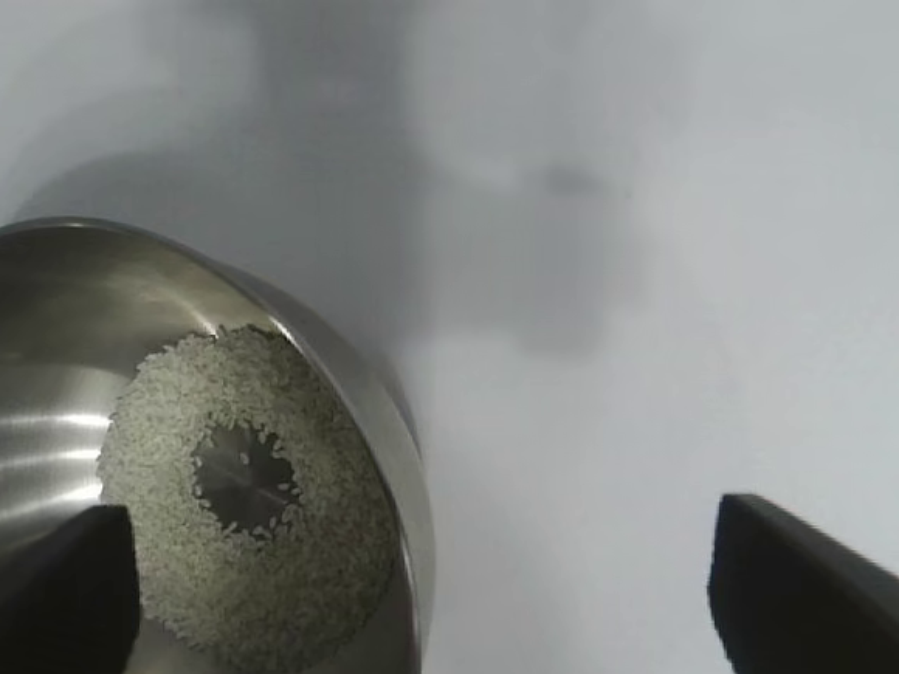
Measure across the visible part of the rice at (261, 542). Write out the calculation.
Actual span ≈ 12.9 cm
Edge pixels: (185, 337), (307, 666)
Apparent span = √((307 − 185)² + (666 − 337)²) = 351 px
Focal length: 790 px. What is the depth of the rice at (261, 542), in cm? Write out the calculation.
Depth = focal length × actual span / apparent span = 790 × 12.9 / 351 = 29.0 cm
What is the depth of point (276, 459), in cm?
29.6
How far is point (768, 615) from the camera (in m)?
0.11
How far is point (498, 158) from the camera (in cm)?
26.7
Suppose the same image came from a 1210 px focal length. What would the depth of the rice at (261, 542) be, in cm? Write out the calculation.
Depth = focal length × actual span / apparent span = 1210 × 12.9 / 351 = 44.5 cm
